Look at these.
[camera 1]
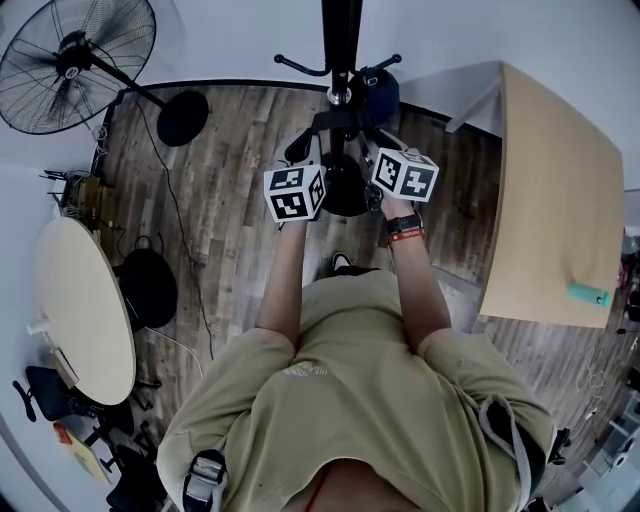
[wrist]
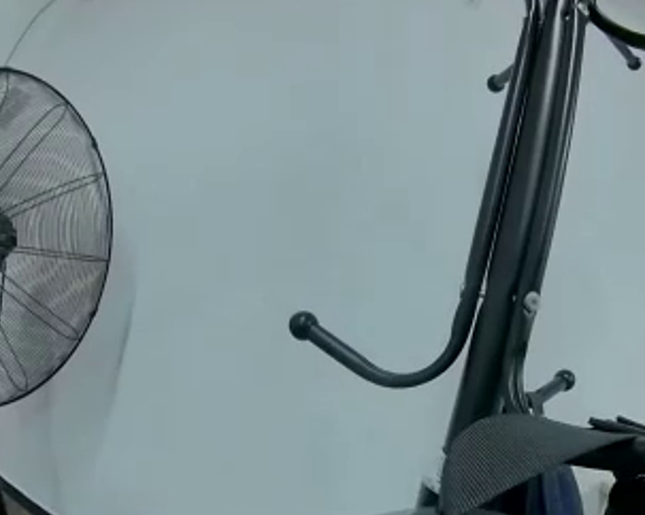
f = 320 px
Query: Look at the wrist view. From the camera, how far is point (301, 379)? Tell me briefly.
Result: Maybe 77.9 centimetres.
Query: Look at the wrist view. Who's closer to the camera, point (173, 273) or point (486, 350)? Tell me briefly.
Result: Point (486, 350) is nearer the lens.
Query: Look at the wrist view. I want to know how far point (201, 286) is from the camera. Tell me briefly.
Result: Around 88.2 centimetres.
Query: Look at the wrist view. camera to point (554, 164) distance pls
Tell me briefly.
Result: Looks like 18.8 centimetres.
